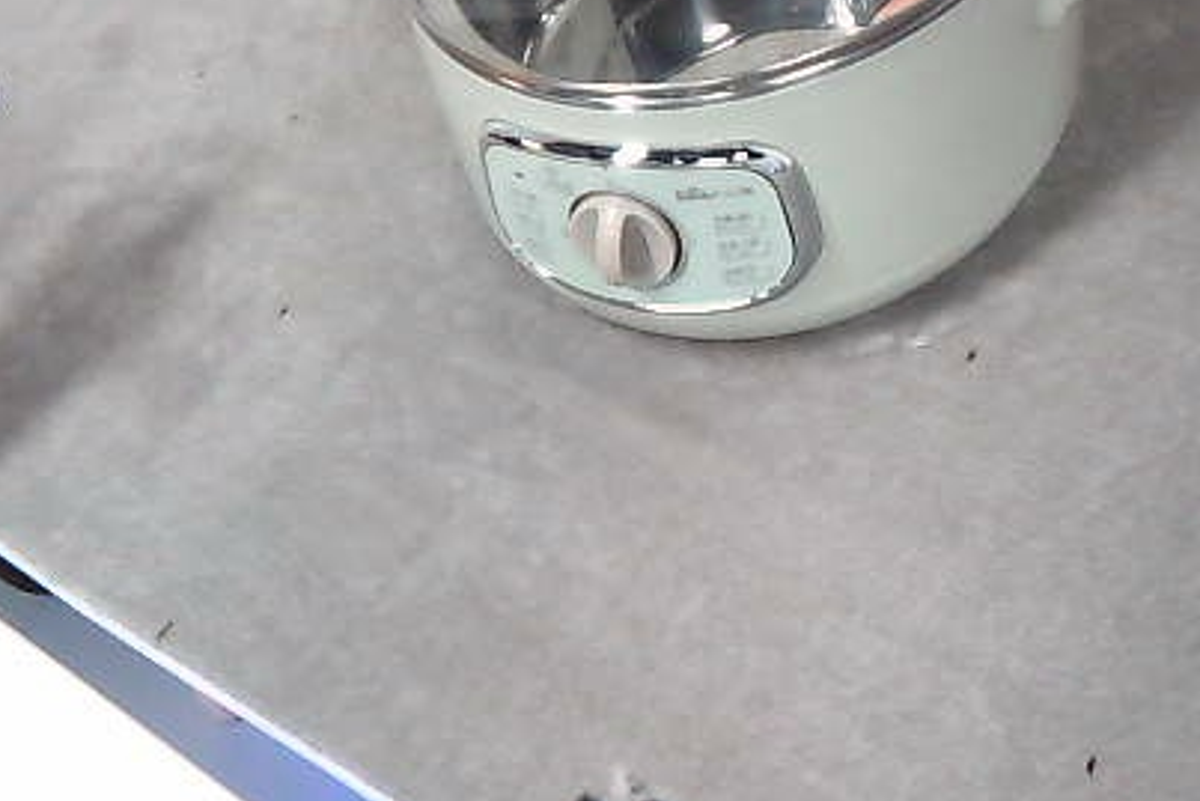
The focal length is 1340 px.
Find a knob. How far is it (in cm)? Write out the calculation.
Pixel: (623, 236)
Edges: (589, 195), (663, 281)
Size in the image = √((663 - 589)² + (281 - 195)²) = 113 px
True size ≈ 3.8 cm
Depth = focal length × true size / size in the image = 1340 × 3.8 / 113 = 45.1 cm
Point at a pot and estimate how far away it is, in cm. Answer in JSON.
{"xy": [748, 93], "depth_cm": 40.4}
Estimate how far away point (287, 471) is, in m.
0.545
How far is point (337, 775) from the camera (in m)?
0.475
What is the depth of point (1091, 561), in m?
0.447
